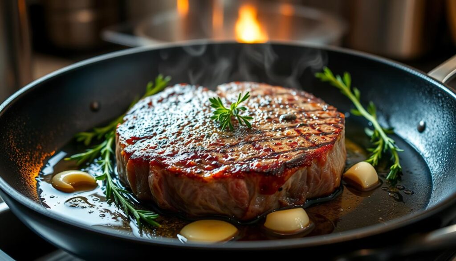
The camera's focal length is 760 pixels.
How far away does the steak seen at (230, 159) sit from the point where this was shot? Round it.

roughly 41 centimeters

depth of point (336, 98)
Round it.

roughly 55 centimeters

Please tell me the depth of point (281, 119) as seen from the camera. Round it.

roughly 45 centimeters

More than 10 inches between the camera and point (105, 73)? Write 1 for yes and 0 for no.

1

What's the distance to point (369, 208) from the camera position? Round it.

roughly 42 centimeters

